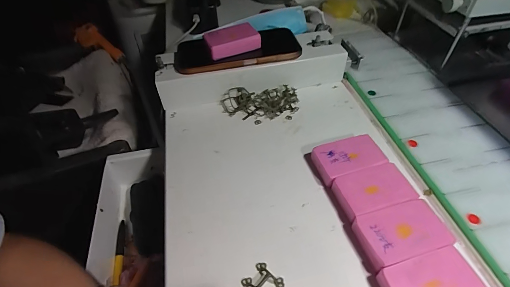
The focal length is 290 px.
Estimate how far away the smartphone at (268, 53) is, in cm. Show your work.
Edges: (174, 60), (299, 42)
Real span parallel to the image plane ≈ 17.4 cm
Apparent span = √((299 − 174)² + (60 − 42)²) = 126 px
Distance = focal length × real span / apparent span = 290 × 17.4 / 126 = 40.0 cm
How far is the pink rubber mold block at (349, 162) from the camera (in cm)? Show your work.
Edges: (316, 168), (376, 143)
Real span parallel to the image plane ≈ 7.0 cm
Apparent span = √((376 − 316)² + (168 − 143)²) = 65 px
Distance = focal length × real span / apparent span = 290 × 7.0 / 65 = 31.2 cm
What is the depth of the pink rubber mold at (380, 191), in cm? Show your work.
Edges: (338, 203), (407, 179)
Real span parallel to the image plane ≈ 7.0 cm
Apparent span = √((407 − 338)² + (203 − 179)²) = 73 px
Distance = focal length × real span / apparent span = 290 × 7.0 / 73 = 27.8 cm
